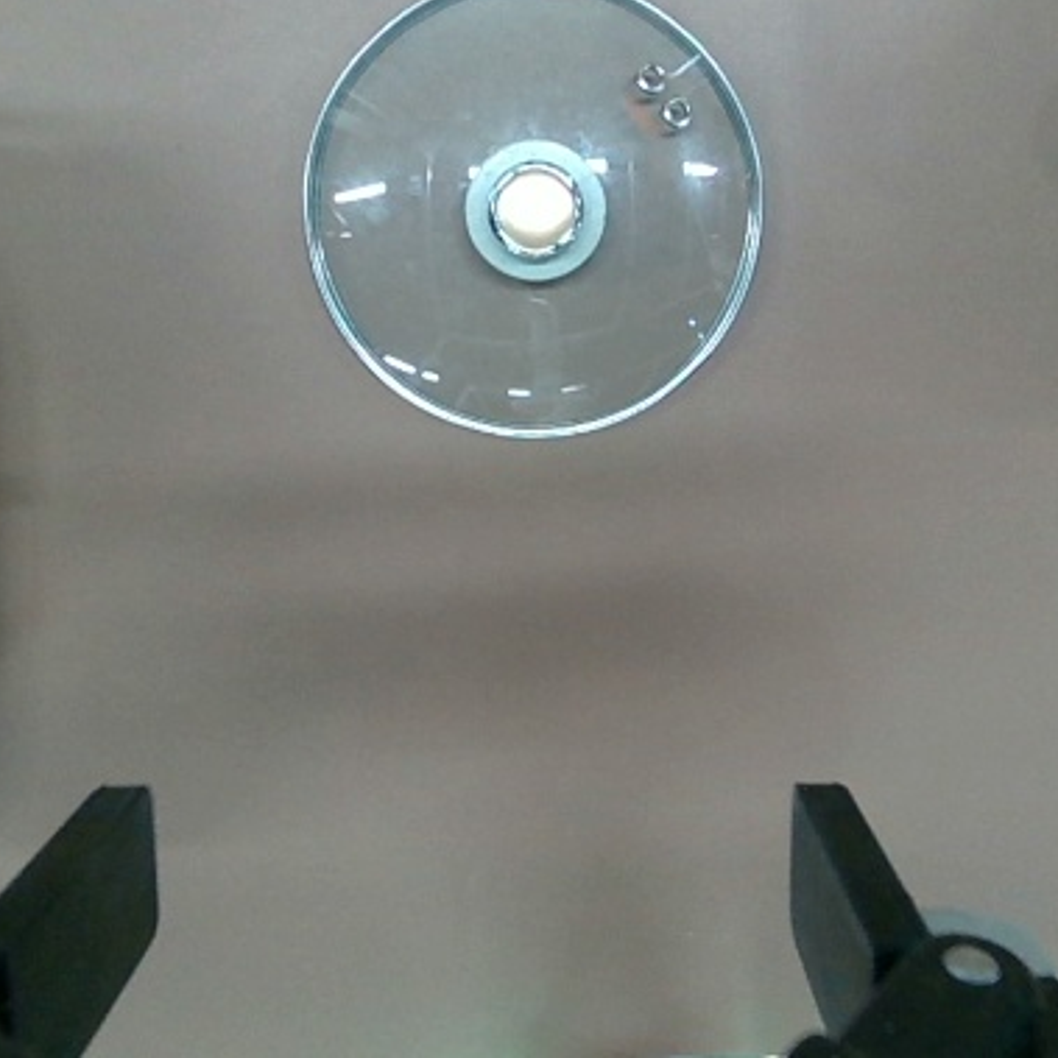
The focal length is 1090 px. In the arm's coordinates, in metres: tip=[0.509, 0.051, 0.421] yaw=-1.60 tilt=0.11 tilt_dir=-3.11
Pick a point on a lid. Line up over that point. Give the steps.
Lid: pixel (531, 166)
Spot straight below the gripper: (519, 358)
Gap right in the picture ~ 0.009 m
Gap up in the picture ~ 0.101 m
Picture right, in the arm's axes = (cos(yaw), sin(yaw)) = (cos(-1.60), sin(-1.60)) = (-0.029, -1.000)
Picture up, in the arm's axes = (-sin(yaw), cos(yaw)) = (1.000, -0.029)
Move = gap right * picture right + gap up * picture up = 0.009 * (-0.029, -1.000) + 0.101 * (1.000, -0.029) = (0.101, -0.012) m
New position = tip + move = (0.509, 0.051) + (0.101, -0.012) = (0.610, 0.039) m
Distance to move = sqrt(0.101**2 + (-0.012)**2) = 0.102 m
Lined up before moving (within 0.02 m)? 0.102 >= 0.02, so no
